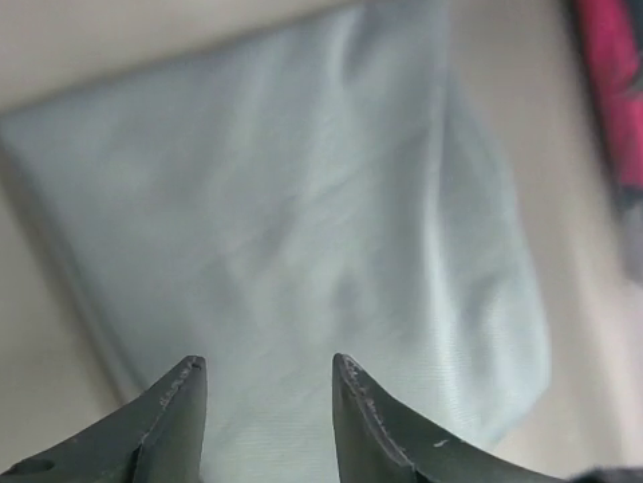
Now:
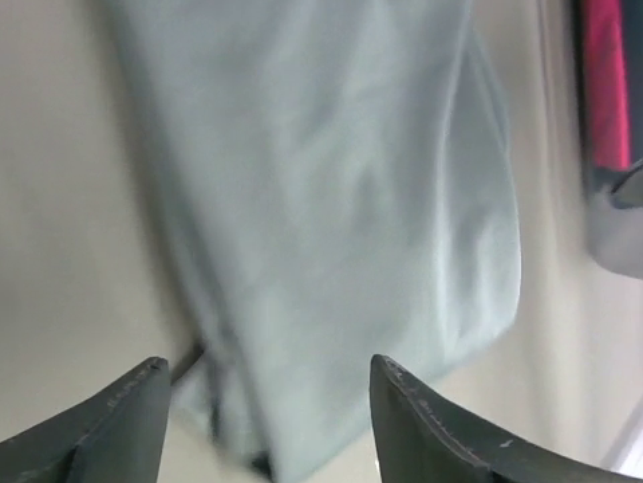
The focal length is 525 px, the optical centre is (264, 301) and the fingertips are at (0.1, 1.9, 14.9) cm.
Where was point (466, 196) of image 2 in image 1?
[465, 272]
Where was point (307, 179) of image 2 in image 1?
[275, 297]
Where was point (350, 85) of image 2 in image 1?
[312, 185]
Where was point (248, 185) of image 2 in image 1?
[205, 321]
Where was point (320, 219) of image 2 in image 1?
[296, 339]
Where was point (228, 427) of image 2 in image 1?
out of view
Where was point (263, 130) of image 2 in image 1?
[216, 256]
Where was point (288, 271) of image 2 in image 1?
[265, 404]
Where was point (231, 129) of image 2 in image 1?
[177, 265]
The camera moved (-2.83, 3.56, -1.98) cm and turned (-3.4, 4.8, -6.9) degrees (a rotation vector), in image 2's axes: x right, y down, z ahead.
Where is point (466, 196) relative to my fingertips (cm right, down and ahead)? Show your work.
Same point in image 1: (465, 272)
Lens distortion: small
Without the rotation = (465, 272) rotated by (3.4, -4.8, 6.9) degrees = (421, 263)
Shift in y = 263 − 196 = 67 px
Pixels from centre = 263 − 301 = -38 px
Depth = (focal length × move down − pixels from centre × move ahead) / shift = (525 × 3.56 − (-38) × (-1.98)) / 67 = (1869 − 75.24) / 67 = 1793.76 / 67 = 26.8 cm
Right of the camera = (x − centre x) × depth / focal length = (466 − 264) × 26.8 / 525 = 10.3 cm
Down from the camera = (y − centre y) × depth / focal length = (196 − 301) × 26.8 / 525 = -5.4 cm
From the fingertips = (right, down, depth) − fingertips = (10.3, -5.4, 26.8) − (0.1, 1.9, 14.9) = (10.2, -7.3, 11.9) cm
Between the fingers? no
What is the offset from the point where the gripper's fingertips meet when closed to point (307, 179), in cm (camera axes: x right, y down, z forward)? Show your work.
Same point in image 1: (275, 297)
Lens distortion: small
Without the rotation = (275, 297) rotated by (3.4, -4.8, 6.9) degrees = (233, 265)
Shift in y = 265 − 179 = 86 px
Pixels from centre = 265 − 301 = -36 px
Depth = (focal length × move down − pixels from centre × move ahead) / shift = (525 × 3.56 − (-36) × (-1.98)) / 86 = (1869 − 71.28) / 86 = 1797.72 / 86 = 20.9 cm
Right of the camera = (x − centre x) × depth / focal length = (307 − 264) × 20.9 / 525 = 1.7 cm
Down from the camera = (y − centre y) × depth / focal length = (179 − 301) × 20.9 / 525 = -4.9 cm
From the fingertips = (right, down, depth) − fingertips = (1.7, -4.9, 20.9) − (0.1, 1.9, 14.9) = (1.6, -6.8, 6.0) cm
Between the fingers? no
